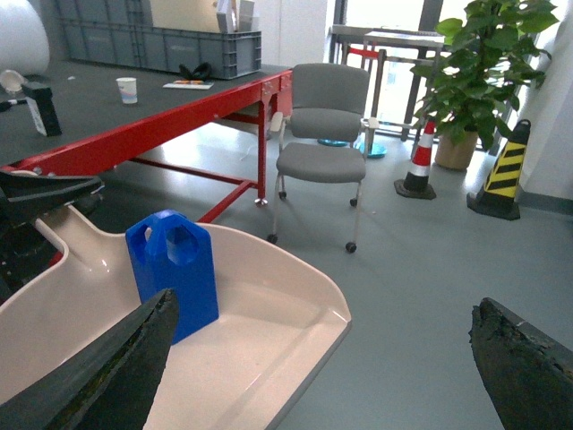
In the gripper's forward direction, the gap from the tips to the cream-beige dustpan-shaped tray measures 9 cm.
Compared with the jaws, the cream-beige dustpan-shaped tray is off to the left.
